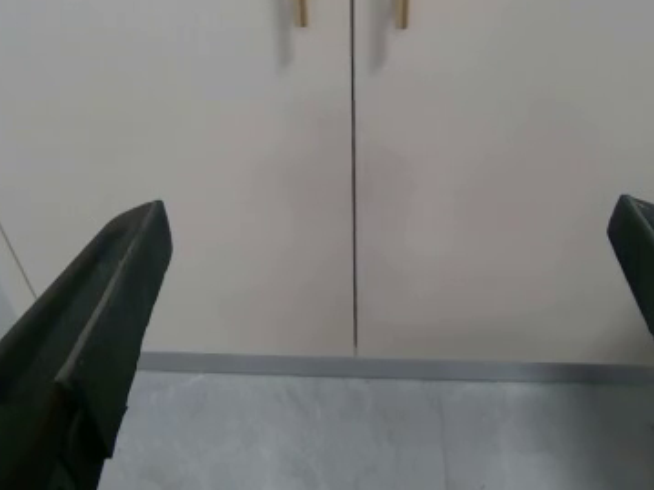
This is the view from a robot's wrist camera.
**What's the depth to the spot at (91, 197)? In cm, please. Digits only.**
64.0

**How far is it from the spot at (378, 155) over to the spot at (239, 398)? In cm, please. Digits only.**
46.5

**The spot at (390, 181) and the spot at (152, 407): which one is nearer to the camera?**
spot at (390, 181)

**I'd like the distance from the camera to the spot at (378, 155). In cm, please. Digits only.**
59.0

**The spot at (239, 398) — depth? In cm, please. Digits only.**
88.0

**The spot at (434, 93) — depth? In cm, please. Digits only.**
54.4

**What distance is the spot at (571, 347) from the camera at? In cm, please. Digits only.**
75.6

